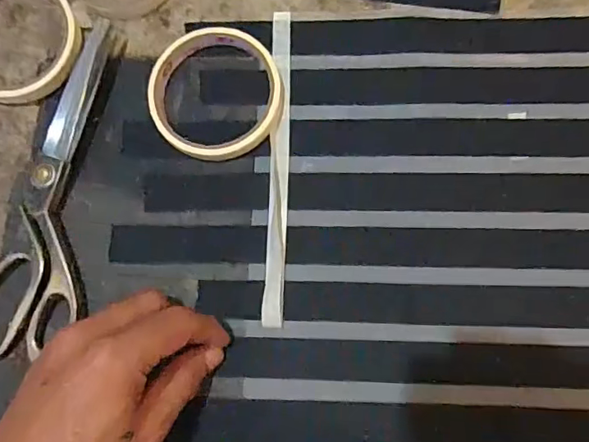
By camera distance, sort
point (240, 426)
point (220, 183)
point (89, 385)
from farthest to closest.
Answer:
point (220, 183), point (240, 426), point (89, 385)

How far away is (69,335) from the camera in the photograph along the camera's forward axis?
10.15 inches

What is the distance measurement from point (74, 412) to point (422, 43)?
30.8 centimetres

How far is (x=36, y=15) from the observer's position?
38.9 cm

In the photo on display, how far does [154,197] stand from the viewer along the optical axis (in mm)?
351

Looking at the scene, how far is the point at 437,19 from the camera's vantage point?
1.190 ft

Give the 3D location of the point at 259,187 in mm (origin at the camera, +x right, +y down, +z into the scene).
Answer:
(-23, -22, 345)

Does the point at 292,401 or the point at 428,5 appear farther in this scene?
the point at 428,5

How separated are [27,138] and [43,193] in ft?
0.17

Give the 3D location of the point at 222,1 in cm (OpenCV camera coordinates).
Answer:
(-5.0, -15.4, 37.9)

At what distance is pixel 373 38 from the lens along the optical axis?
0.37 metres

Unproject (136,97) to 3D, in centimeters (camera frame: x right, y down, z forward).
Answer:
(-10.6, -8.2, 36.0)

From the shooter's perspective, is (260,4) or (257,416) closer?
(257,416)

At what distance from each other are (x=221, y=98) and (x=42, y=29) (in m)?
0.14

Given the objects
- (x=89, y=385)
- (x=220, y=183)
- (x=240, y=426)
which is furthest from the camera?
(x=220, y=183)

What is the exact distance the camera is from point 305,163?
34.3 centimetres

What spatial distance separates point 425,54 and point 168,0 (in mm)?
184

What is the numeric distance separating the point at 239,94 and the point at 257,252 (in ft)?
0.36

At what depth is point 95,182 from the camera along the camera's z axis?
1.173 feet

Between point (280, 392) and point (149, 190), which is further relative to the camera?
point (149, 190)

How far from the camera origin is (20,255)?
34.2 centimetres

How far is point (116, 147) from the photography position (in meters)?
0.36

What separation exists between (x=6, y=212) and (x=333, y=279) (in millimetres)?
228
